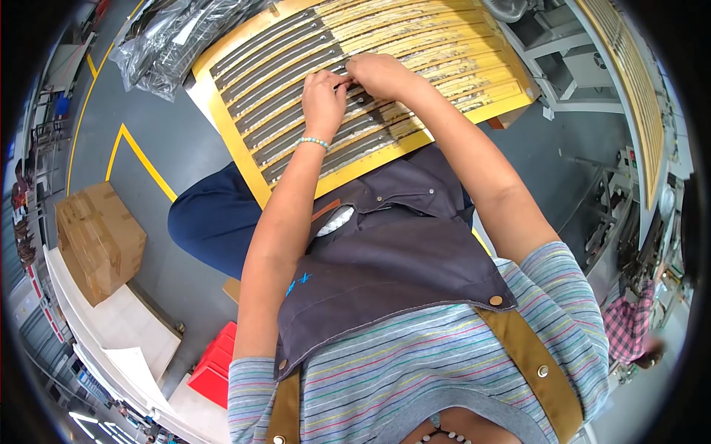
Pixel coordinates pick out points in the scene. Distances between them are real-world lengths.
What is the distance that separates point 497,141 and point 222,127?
1.25 meters

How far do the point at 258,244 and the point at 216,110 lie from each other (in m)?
0.33

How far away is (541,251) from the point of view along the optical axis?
0.615 feet

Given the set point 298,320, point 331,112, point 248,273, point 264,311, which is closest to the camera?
point 298,320

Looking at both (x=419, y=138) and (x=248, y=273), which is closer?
(x=248, y=273)

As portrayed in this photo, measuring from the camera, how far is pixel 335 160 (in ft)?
1.39

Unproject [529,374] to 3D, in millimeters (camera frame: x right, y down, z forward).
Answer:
(145, 117, 114)

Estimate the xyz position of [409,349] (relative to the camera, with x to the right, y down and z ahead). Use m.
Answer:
(0.048, 0.100, 0.170)

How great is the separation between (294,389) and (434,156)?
1.457 ft

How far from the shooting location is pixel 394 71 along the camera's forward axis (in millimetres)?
276

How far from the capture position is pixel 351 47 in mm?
341

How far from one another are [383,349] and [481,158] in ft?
0.89

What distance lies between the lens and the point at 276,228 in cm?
28.9

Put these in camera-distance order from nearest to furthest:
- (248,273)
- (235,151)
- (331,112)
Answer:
(248,273) < (331,112) < (235,151)

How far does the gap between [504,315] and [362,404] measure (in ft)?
0.46

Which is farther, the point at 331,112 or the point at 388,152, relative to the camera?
the point at 388,152

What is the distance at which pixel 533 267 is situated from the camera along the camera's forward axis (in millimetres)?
188

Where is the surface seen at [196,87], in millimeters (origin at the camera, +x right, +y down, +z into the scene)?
(-354, -327, 348)

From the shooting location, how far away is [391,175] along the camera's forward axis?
16.81 inches

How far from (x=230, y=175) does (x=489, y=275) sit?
0.52 meters

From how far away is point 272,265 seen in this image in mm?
272

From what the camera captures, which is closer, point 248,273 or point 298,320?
point 298,320

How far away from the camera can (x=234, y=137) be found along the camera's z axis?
390mm
